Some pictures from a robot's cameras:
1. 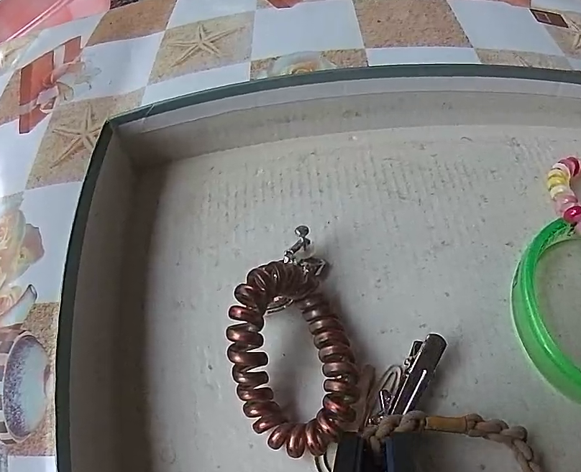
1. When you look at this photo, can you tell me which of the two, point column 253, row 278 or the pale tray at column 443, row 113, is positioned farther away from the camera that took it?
The pale tray at column 443, row 113.
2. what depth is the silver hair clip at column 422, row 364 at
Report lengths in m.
About 0.130 meters.
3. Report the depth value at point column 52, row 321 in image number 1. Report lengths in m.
About 0.173 meters.
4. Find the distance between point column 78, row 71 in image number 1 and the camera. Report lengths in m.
About 0.266 meters.
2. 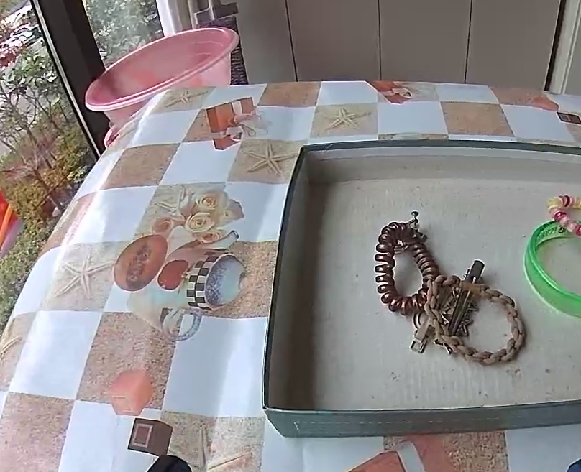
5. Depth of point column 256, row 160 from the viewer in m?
About 0.391 meters.
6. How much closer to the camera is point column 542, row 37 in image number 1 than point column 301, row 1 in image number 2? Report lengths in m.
1.064 meters.
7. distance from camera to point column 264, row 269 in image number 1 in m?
About 0.140 meters.
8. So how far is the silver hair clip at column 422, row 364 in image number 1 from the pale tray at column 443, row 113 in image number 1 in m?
About 0.119 meters.
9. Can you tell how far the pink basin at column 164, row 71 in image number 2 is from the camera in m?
About 1.161 meters.
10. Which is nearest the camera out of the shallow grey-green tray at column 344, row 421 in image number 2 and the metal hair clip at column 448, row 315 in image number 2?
The shallow grey-green tray.
